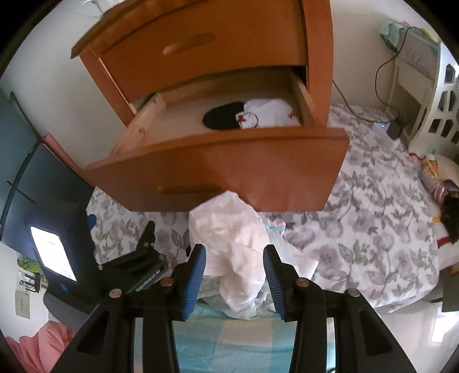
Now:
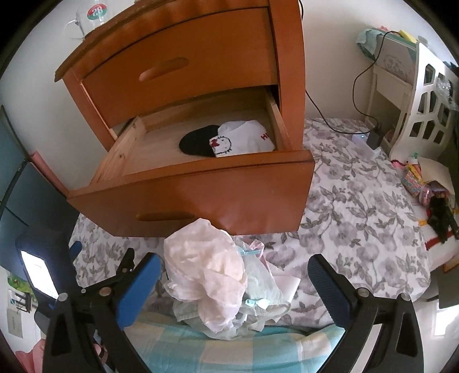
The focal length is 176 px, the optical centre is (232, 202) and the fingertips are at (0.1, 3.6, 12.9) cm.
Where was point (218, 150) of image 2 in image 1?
[245, 125]
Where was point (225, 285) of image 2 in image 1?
[252, 260]
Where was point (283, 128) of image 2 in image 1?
[312, 107]
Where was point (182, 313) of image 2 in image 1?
[202, 290]
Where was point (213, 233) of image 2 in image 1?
[241, 206]
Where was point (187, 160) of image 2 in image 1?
[214, 131]
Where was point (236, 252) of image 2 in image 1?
[264, 228]
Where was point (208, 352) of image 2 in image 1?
[226, 332]
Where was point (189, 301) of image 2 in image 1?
[211, 278]
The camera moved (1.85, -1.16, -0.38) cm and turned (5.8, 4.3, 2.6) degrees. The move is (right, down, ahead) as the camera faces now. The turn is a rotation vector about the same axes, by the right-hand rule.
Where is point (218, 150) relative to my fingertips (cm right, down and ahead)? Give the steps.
In image 1: (245, 125)
Lens distortion: too large to triangulate
Depth by eye ≈ 29.3 cm
Right of the camera ≈ -2.4 cm
Down from the camera ≈ -8.9 cm
Offset = (right, down, depth) - fingertips = (-2.4, -8.9, 29.3) - (0.1, 3.6, 12.9) = (-2.5, -12.5, 16.4) cm
Is that point where the fingertips would close? no
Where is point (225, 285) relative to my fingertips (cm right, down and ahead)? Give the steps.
In image 1: (252, 260)
Lens distortion: too large to triangulate
Depth by eye ≈ 17.8 cm
Right of the camera ≈ -0.8 cm
Down from the camera ≈ 9.1 cm
Offset = (right, down, depth) - fingertips = (-0.8, 9.1, 17.8) - (0.1, 3.6, 12.9) = (-0.9, 5.5, 4.9) cm
Is that point where the fingertips would close? no
